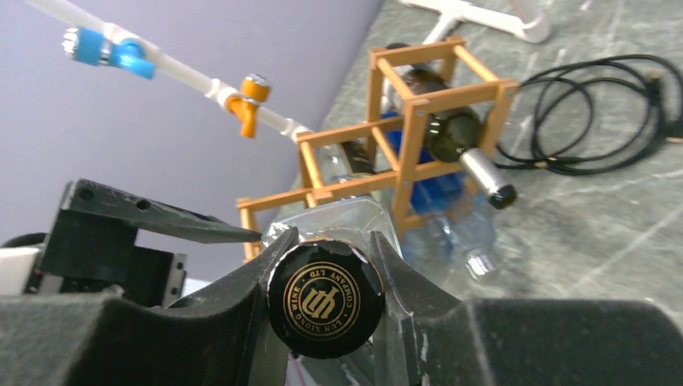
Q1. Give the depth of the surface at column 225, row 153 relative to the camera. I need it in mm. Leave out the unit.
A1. 796

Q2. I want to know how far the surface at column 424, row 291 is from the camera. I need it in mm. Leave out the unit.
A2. 89

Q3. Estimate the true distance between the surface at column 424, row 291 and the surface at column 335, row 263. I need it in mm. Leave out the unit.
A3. 24

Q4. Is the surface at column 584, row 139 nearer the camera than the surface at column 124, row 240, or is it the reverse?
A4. surface at column 124, row 240

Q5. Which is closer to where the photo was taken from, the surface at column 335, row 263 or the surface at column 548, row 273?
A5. surface at column 335, row 263

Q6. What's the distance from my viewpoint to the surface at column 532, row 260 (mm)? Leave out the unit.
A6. 450

